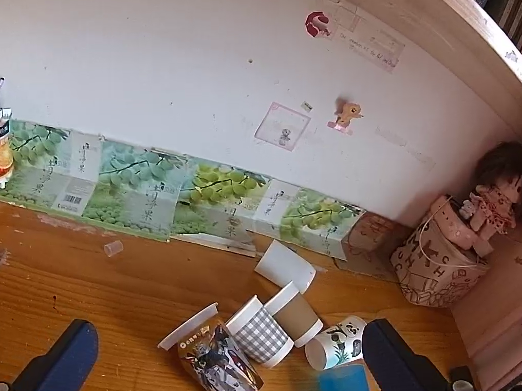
How wide is the white cup @ (281, 267) where the fingers would close on it? No need to be exact. Tell me briefly. Answer: Approximately 6 cm.
For the log: distance between the cartoon-print cup @ (338, 345) and the white cup @ (281, 267)? No need to be exact. Tell me briefly. Answer: Approximately 15 cm.
Which of these is closer to the viewer: the white cup @ (281, 267) or the cartoon-print cup @ (338, 345)? Answer in a sentence. Answer: The cartoon-print cup is closer to the camera.
